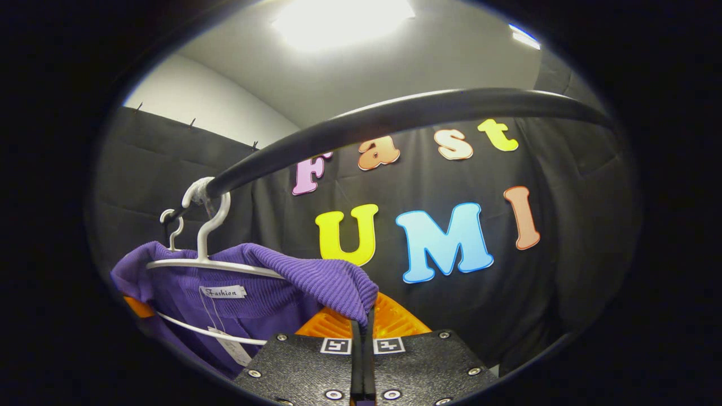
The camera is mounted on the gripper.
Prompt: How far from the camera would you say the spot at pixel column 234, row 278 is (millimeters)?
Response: around 124 millimeters

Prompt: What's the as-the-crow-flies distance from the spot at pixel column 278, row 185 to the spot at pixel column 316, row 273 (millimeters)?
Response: around 1108 millimeters

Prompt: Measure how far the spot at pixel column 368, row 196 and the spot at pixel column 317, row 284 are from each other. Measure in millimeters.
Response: around 766 millimeters

